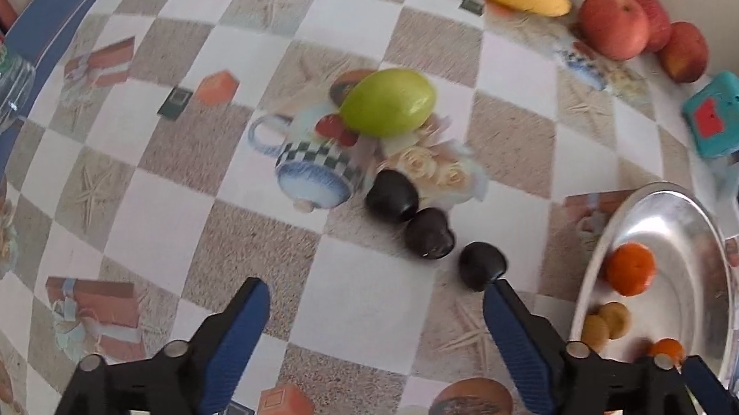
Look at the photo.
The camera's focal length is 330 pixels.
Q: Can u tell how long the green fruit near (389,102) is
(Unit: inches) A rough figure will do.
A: 2 in
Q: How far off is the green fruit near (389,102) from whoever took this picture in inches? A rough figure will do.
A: 7 in
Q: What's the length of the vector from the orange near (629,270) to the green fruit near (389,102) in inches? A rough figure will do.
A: 7 in
